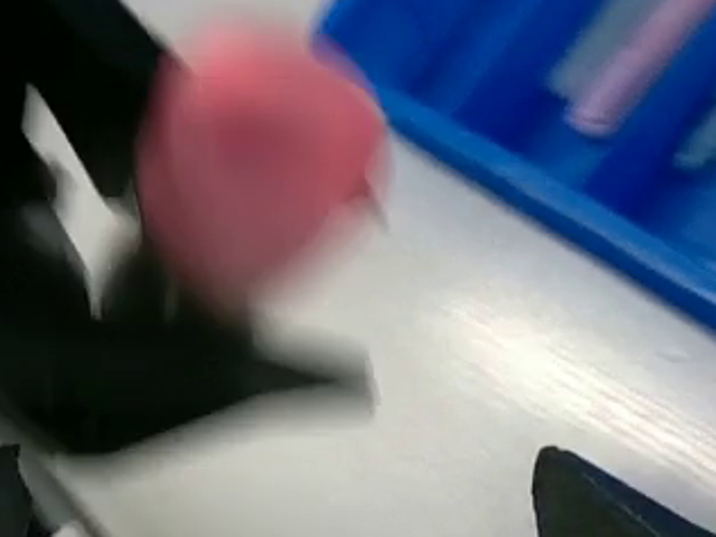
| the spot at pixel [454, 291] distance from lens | 48.0 cm. |
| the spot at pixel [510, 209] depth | 48.0 cm. |
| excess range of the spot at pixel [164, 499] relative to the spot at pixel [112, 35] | 33.6 cm. |
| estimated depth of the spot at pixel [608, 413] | 41.4 cm. |
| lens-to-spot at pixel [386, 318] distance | 49.5 cm. |
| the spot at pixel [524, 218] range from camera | 47.4 cm. |
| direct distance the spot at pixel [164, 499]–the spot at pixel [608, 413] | 27.3 cm. |
